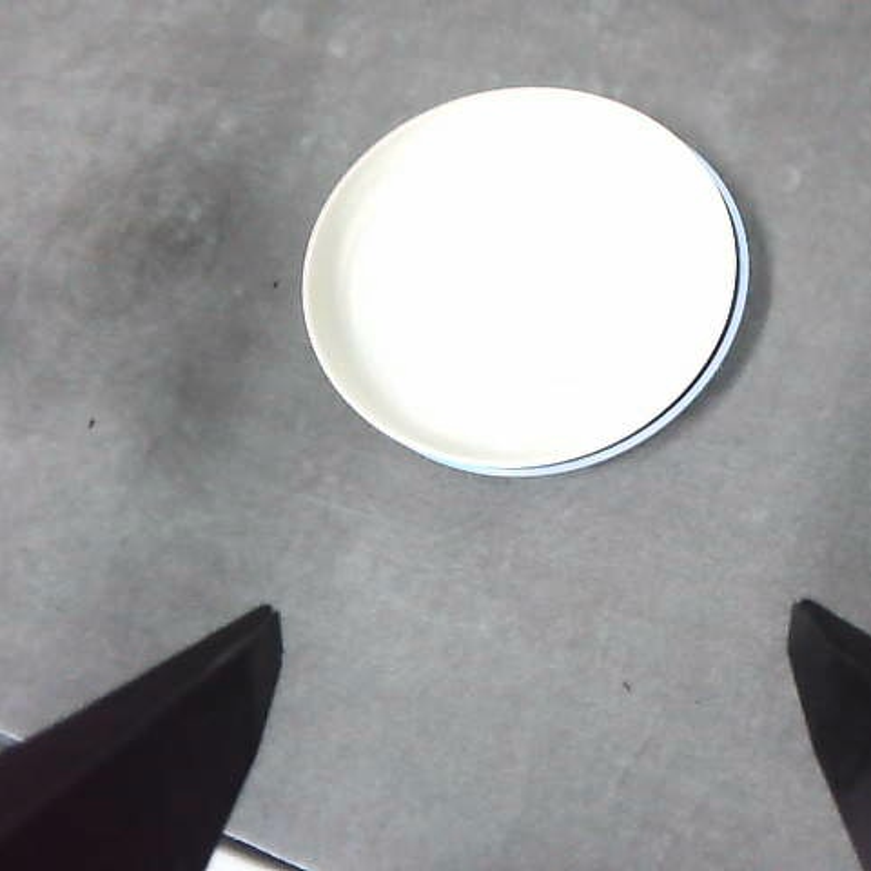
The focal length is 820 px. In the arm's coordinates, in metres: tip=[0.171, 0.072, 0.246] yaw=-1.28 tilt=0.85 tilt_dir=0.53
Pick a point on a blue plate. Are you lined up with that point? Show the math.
Blue plate: at (737, 309)
Spot straight below the gripper: (684, 755)
Offset right in the picture ≈ 0.040 m
Offset up in the picture ≈ 0.182 m
Picture right, in the arm's axes = (cos(yaw), sin(yaw)) = (cos(-1.28), sin(-1.28)) = (0.287, -0.958)
Picture up, in the arm's axes = (-sin(yaw), cos(yaw)) = (0.958, 0.287)
Move = offset right · picture right + offset up · picture up = 0.040 · (0.287, -0.958) + 0.182 · (0.958, 0.287) = (0.186, 0.014) m
Target = tip + move = (0.171, 0.072) + (0.186, 0.014) = (0.357, 0.086) m
Distance to move = √(0.186² + 0.014²) = 0.187 m
Lined up (within 0.02 m)? 0.187 ≥ 0.02, so no
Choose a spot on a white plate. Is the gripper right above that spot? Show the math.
White plate: at (521, 273)
Spot straight below the gripper: (684, 755)
Offset right in the picture ≈ -0.063 m
Offset up in the picture ≈ 0.229 m
Picture right, in the arm's axes = (cos(yaw), sin(yaw)) = (cos(-1.28), sin(-1.28)) = (0.287, -0.958)
Picture up, in the arm's axes = (-sin(yaw), cos(yaw)) = (0.958, 0.287)
Move = offset right · picture right + offset up · picture up = -0.063 · (0.287, -0.958) + 0.229 · (0.958, 0.287) = (0.201, 0.126) m
Target = tip + move = (0.171, 0.072) + (0.201, 0.126) = (0.372, 0.198) m
Distance to move = √(0.201² + 0.126²) = 0.237 m
Lined up (within 0.02 m)? 0.237 ≥ 0.02, so no
